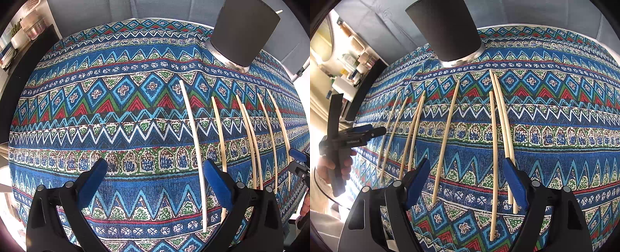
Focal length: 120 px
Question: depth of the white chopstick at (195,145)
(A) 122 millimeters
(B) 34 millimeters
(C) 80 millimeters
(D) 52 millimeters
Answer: (A)

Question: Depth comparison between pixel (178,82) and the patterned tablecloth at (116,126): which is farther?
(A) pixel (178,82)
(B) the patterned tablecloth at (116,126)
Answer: (A)

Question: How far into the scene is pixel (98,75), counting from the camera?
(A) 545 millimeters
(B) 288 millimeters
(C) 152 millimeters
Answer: (C)

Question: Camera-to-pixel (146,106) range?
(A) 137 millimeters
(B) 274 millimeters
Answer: (A)

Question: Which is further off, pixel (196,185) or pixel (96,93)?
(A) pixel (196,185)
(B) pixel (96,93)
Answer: (B)

